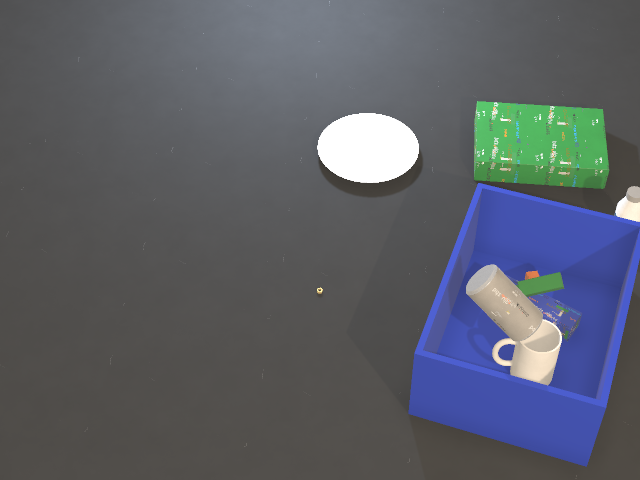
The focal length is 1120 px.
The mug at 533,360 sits 1.9 metres from the camera.
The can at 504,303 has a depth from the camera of 1.8 metres.
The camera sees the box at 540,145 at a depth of 2.2 metres.
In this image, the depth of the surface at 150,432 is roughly 1.9 metres.
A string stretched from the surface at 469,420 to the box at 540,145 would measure 0.7 metres.
